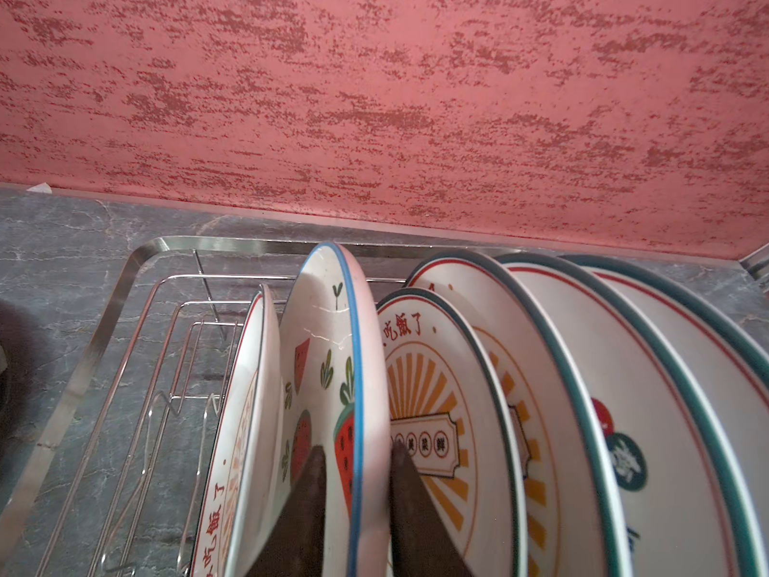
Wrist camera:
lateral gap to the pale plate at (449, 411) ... 4.7 cm to the right
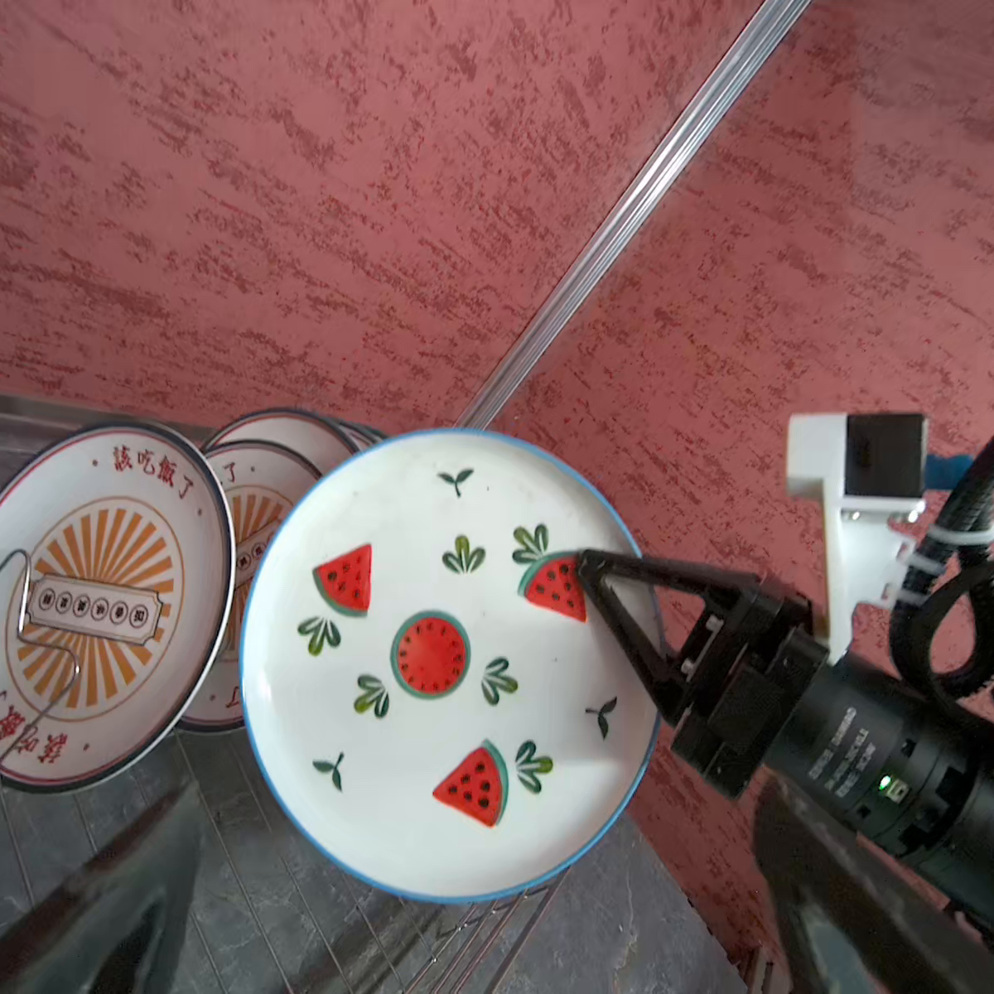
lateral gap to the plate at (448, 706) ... 1.2 cm to the left
